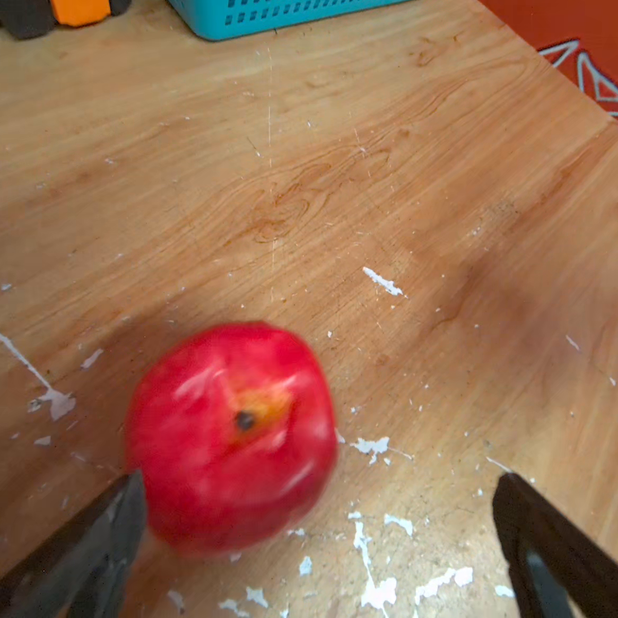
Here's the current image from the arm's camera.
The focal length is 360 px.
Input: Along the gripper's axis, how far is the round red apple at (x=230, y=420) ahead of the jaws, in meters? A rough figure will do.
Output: 0.03 meters.
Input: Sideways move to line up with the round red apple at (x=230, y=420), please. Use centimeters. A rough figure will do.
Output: Left: 3 centimeters.
